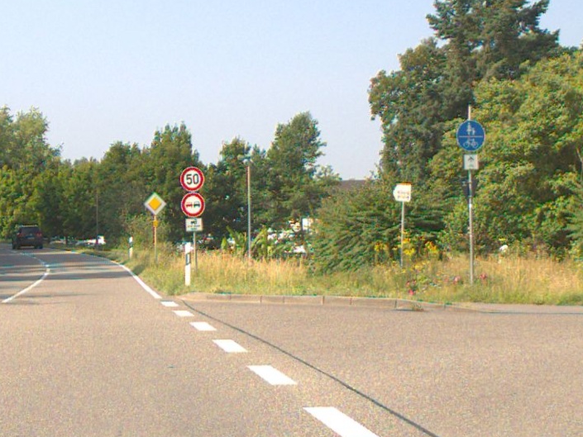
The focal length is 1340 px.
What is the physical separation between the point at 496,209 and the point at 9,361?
28.9 m

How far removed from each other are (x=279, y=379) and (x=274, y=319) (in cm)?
713

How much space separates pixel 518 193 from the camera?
36.6m

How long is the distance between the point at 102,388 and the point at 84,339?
5.10 m

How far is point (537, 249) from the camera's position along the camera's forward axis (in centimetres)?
3521

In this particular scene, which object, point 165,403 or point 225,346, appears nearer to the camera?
point 165,403

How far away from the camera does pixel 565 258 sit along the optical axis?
104 ft

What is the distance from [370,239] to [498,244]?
3.54 m

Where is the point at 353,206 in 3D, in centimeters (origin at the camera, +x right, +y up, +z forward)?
(174, 31, 3886)

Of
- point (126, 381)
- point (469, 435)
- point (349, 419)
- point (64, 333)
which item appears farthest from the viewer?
point (64, 333)

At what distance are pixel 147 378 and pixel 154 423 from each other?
8.69 feet

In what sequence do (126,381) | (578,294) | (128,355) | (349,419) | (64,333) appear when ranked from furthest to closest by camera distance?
1. (578,294)
2. (64,333)
3. (128,355)
4. (126,381)
5. (349,419)

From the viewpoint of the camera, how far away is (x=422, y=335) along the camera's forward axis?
657 inches

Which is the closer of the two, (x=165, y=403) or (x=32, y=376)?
(x=165, y=403)

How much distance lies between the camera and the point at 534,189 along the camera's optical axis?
3795 cm

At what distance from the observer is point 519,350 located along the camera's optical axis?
47.9 ft

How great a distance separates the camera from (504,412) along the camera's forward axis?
9929mm

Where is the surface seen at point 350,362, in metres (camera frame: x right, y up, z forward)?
(0.57, -1.35, 13.39)

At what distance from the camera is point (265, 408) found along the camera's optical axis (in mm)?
10325

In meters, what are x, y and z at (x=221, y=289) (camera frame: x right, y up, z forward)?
(-1.31, -1.25, 24.75)

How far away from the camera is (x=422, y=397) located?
35.5 ft

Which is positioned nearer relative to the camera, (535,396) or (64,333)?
(535,396)

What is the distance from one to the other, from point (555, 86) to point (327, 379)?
25.7m
